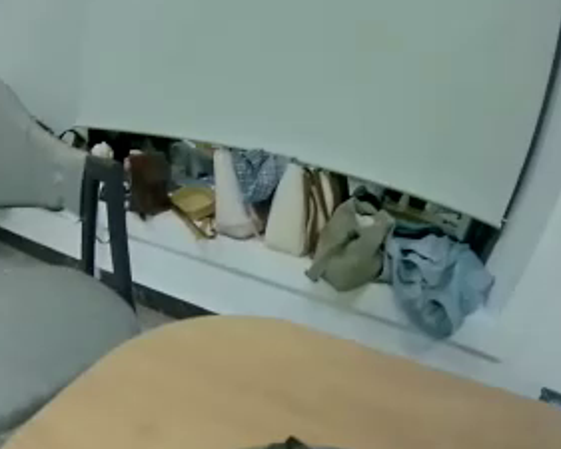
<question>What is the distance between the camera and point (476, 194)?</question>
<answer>84.3 centimetres, roughly.</answer>
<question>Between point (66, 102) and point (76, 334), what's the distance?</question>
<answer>Around 139.3 centimetres.</answer>
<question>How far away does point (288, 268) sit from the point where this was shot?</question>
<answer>Close to 85.7 centimetres.</answer>
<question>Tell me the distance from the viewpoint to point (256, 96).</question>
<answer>Close to 99.2 centimetres.</answer>
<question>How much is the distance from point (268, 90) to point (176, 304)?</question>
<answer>I'd say 79.3 centimetres.</answer>
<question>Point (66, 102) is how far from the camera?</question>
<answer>It's about 124.7 centimetres away.</answer>
